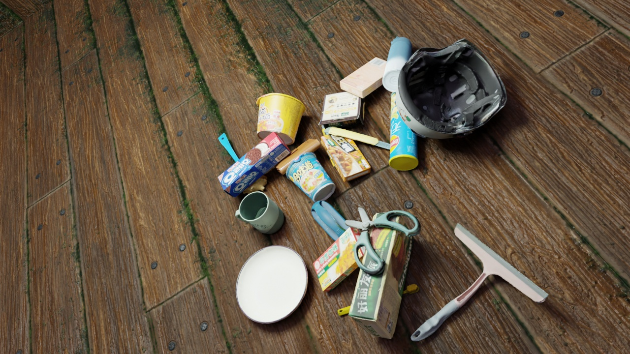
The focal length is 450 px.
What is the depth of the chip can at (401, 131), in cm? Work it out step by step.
Edge pixels: (395, 93), (395, 169)
True size across the line of sight ≈ 19.5 cm
Size in pixels = 169 − 93 = 76 px
Distance from the camera = focal length × true size ÷ size in pixels = 450 × 19.5 ÷ 76 = 115.5 cm
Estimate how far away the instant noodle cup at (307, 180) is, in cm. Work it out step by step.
Edge pixels: (295, 159), (327, 199)
True size across the line of sight ≈ 13.4 cm
Size in pixels = √((327 − 295)² + (199 − 159)²) = 51 px
Distance from the camera = focal length × true size ÷ size in pixels = 450 × 13.4 ÷ 51 = 118.2 cm
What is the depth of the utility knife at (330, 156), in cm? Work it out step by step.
Edge pixels: (322, 127), (334, 168)
True size across the line of sight ≈ 11.9 cm
Size in pixels = √((334 − 322)² + (168 − 127)²) = 43 px
Distance from the camera = focal length × true size ÷ size in pixels = 450 × 11.9 ÷ 43 = 124.5 cm
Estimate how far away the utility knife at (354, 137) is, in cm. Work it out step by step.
Edge pixels: (324, 128), (390, 145)
True size across the line of sight ≈ 17.9 cm
Size in pixels = √((390 − 324)² + (145 − 128)²) = 68 px
Distance from the camera = focal length × true size ÷ size in pixels = 450 × 17.9 ÷ 68 = 118.5 cm
